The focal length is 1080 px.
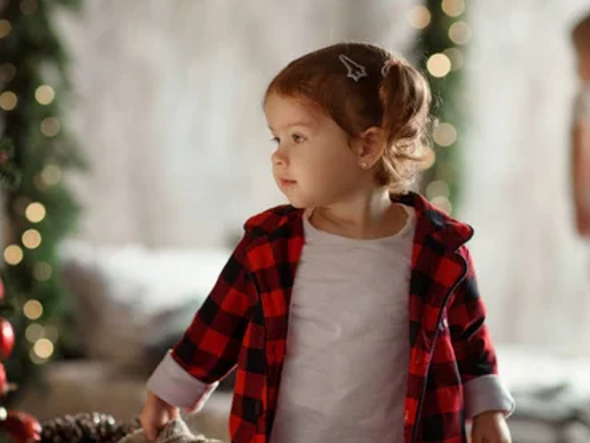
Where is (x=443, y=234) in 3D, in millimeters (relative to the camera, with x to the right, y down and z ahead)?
(244, 21, 1778)

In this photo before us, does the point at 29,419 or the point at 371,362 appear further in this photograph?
the point at 29,419

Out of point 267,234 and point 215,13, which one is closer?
point 267,234

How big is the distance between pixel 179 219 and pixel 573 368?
1899 mm

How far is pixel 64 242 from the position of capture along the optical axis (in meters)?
4.24

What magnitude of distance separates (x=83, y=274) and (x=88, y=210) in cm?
76

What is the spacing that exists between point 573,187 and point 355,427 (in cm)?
229

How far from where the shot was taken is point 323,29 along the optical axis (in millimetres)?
5551

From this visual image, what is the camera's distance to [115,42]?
4.75m

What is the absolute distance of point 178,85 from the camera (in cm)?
498

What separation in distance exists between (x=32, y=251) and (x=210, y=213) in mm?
1405

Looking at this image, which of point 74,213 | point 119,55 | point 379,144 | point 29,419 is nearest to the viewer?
point 379,144

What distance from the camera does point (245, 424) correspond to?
70.9 inches

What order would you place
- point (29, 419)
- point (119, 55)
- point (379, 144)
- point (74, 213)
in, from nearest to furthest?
point (379, 144), point (29, 419), point (74, 213), point (119, 55)

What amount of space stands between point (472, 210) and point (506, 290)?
0.45 m

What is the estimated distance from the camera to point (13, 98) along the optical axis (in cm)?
382

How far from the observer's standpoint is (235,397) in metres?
1.83

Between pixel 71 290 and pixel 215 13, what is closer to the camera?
pixel 71 290

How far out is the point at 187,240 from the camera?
5072 mm

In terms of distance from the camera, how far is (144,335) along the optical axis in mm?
3820

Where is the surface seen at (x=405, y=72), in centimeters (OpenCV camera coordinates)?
(18, -24, 175)

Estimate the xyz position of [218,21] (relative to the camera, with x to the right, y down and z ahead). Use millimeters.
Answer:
(-361, -938, 5114)

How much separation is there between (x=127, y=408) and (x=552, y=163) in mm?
2805
